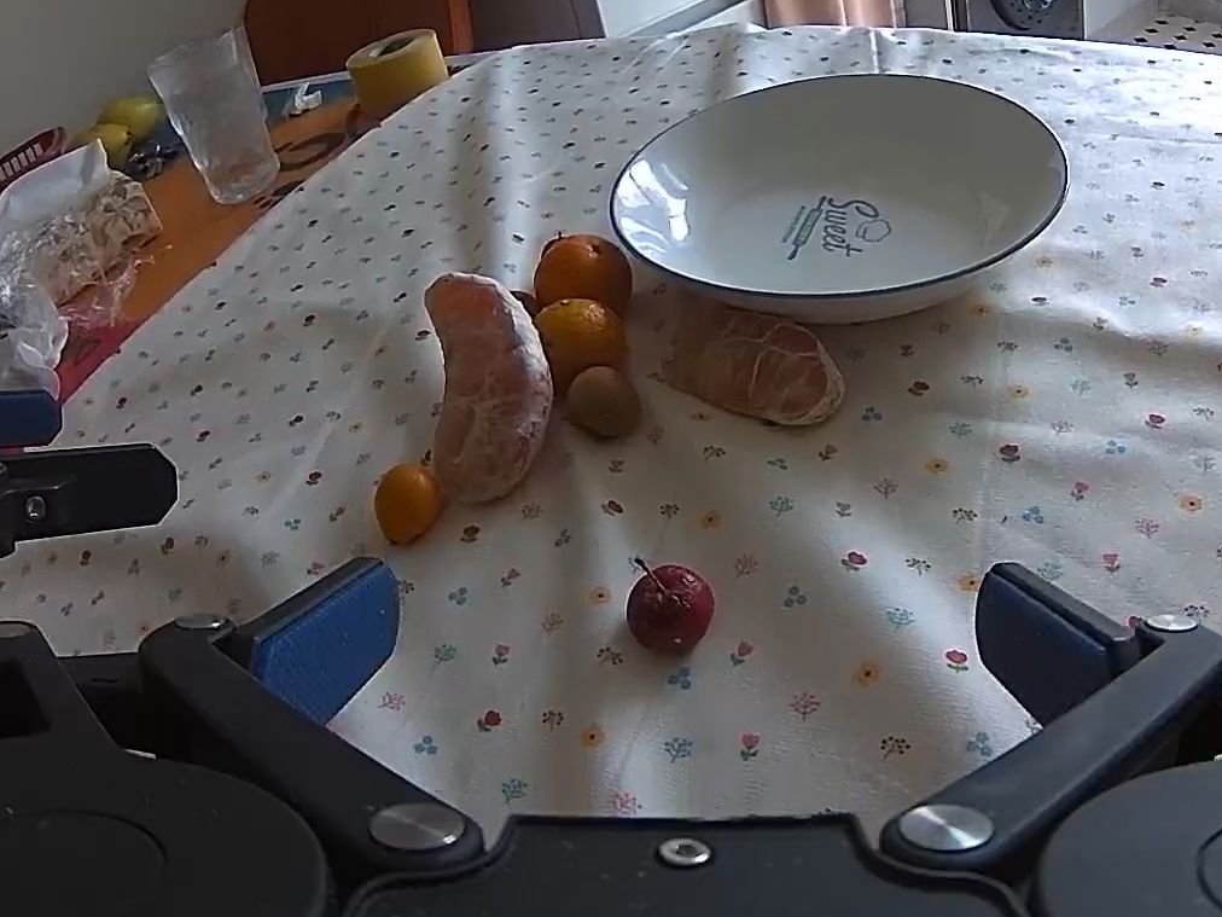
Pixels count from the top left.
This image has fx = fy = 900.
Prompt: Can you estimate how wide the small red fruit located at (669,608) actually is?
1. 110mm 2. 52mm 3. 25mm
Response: 3

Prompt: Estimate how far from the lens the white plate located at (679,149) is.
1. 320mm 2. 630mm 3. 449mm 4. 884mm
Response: 3

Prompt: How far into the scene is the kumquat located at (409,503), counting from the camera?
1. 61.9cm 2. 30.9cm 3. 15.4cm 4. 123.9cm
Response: 2

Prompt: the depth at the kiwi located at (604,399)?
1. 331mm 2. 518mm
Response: 1

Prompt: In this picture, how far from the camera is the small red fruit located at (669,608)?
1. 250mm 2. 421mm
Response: 1

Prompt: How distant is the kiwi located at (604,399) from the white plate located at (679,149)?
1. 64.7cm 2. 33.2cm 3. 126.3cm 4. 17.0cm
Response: 4

